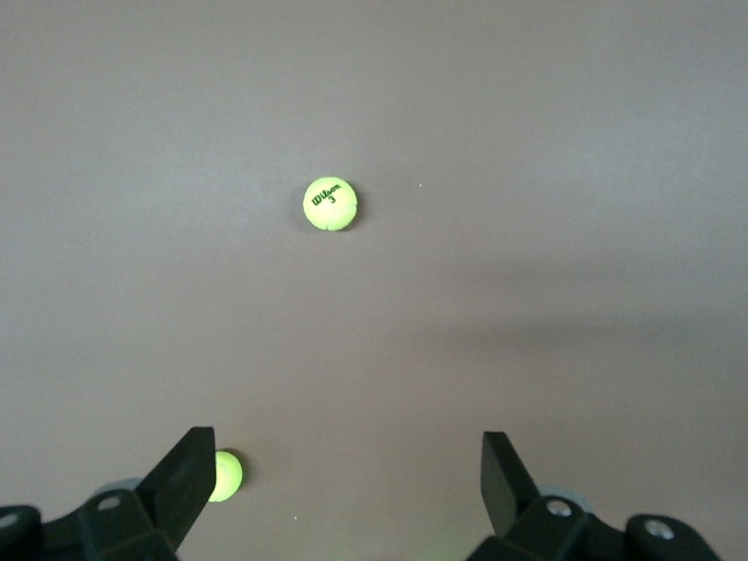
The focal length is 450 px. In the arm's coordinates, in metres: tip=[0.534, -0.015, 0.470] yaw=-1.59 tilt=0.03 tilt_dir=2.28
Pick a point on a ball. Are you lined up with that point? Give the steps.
Ball: pixel (331, 203)
Spot straight below the gripper: (378, 293)
Offset right in the image ≈ -0.053 m
Offset up in the image ≈ 0.120 m
Image right, in the arm's axes = (cos(yaw), sin(yaw)) = (cos(-1.59), sin(-1.59)) = (-0.019, -1.000)
Image up, in the arm's axes = (-sin(yaw), cos(yaw)) = (1.000, -0.019)
Move = offset right · image right + offset up · image up = -0.053 · (-0.019, -1.000) + 0.120 · (1.000, -0.019) = (0.121, 0.051) m
Goal = tip + move = (0.534, -0.015) + (0.121, 0.051) = (0.655, 0.036) m
Length of the move = √(0.121² + 0.051²) = 0.131 m
Lined up (within 0.02 m)? 0.131 ≥ 0.02, so no
